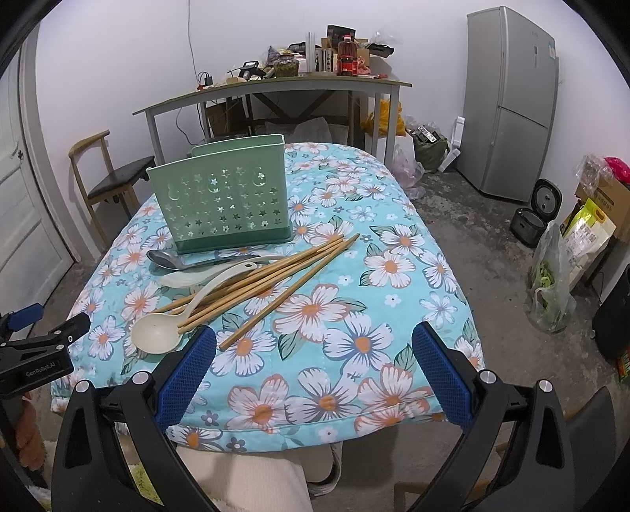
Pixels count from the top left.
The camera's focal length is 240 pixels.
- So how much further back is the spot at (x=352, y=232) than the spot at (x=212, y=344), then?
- Around 10.0 inches.
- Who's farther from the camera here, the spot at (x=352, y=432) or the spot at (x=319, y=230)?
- The spot at (x=319, y=230).
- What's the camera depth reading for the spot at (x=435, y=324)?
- Around 9.4 inches.
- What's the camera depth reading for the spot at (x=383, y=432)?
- Around 21.6 inches.
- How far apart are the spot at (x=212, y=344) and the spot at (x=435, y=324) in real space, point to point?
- Around 9.0 inches.
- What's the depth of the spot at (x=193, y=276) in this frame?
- Around 11.8 inches.
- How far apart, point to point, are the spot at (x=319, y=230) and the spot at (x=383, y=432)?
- Around 23.7 inches.
